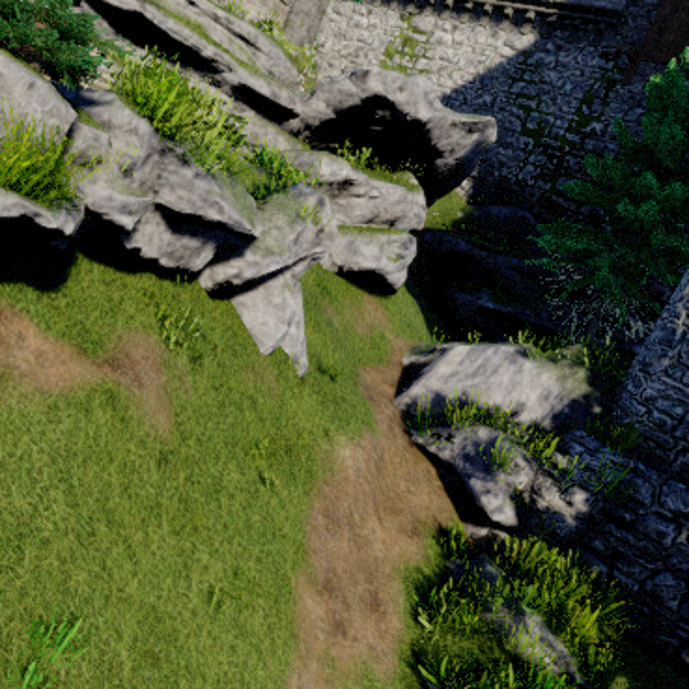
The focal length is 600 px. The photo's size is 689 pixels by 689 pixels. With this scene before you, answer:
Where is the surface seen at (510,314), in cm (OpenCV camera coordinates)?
(548, -103, 2089)

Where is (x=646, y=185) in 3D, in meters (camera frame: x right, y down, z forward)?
(8.30, -4.44, 17.59)

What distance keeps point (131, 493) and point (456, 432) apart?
729 centimetres

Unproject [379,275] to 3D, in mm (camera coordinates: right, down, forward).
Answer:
(860, -1867, 16210)

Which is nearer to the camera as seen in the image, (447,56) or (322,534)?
(322,534)

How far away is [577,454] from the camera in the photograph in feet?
37.9

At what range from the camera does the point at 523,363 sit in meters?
13.1

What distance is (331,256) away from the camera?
51.4ft

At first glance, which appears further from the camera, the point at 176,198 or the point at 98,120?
the point at 176,198

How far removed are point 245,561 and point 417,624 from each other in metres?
3.49

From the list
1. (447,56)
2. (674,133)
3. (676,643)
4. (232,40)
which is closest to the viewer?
(676,643)

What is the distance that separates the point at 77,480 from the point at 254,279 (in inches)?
180

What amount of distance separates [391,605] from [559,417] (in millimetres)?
5210

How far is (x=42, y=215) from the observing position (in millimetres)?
5433

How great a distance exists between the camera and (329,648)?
26.8ft

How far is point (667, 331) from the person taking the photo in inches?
460

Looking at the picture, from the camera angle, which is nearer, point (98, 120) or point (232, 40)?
point (98, 120)

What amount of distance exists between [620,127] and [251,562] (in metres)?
17.4

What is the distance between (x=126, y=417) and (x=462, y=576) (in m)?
6.67

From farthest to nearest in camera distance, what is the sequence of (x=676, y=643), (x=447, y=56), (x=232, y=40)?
(x=447, y=56)
(x=232, y=40)
(x=676, y=643)

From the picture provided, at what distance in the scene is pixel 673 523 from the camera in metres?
10.9

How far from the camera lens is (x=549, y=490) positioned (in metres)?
11.5

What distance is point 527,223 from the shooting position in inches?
969
